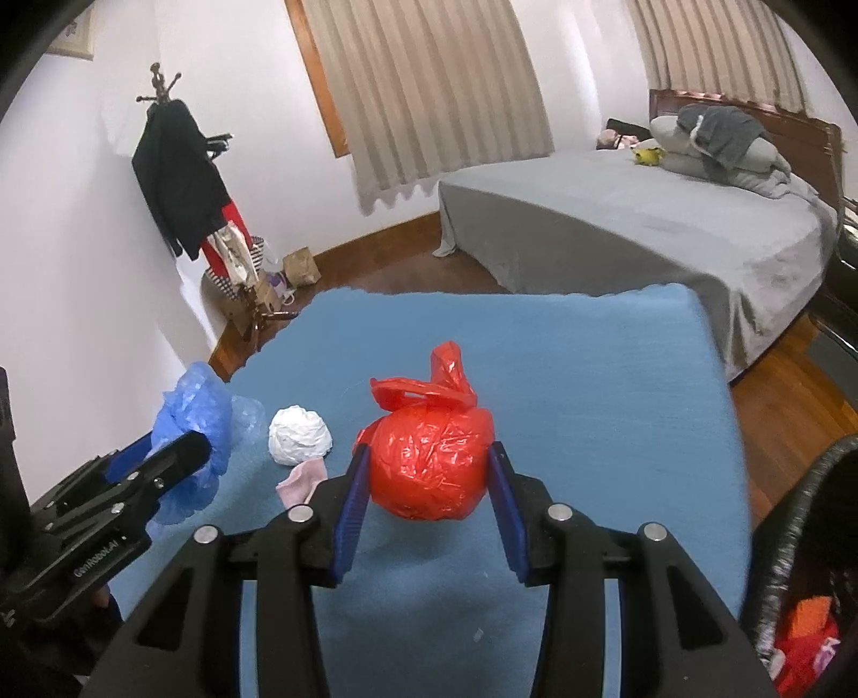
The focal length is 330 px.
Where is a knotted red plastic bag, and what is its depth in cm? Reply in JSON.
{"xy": [430, 446], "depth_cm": 11.8}
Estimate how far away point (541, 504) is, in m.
0.080
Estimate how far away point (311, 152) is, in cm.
182.6
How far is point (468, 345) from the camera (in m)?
0.339
